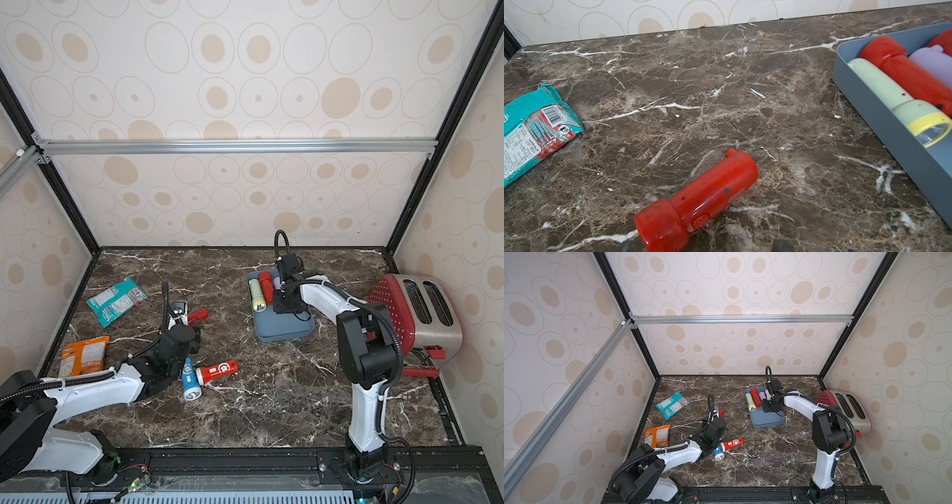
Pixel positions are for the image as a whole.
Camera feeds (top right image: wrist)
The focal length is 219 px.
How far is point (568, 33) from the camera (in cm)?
49.4
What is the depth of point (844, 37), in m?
0.375
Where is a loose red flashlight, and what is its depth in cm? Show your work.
Location: (697, 200)
Opposite edges: (644, 244), (751, 157)
Apparent span = sqrt((751 - 644)^2 + (244 - 157)^2) = 138 px
True span: about 11.8 cm
Depth = focal length * true span / apparent span = 219 * 11.8 / 138 = 18.7 cm
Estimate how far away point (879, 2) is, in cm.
44.9
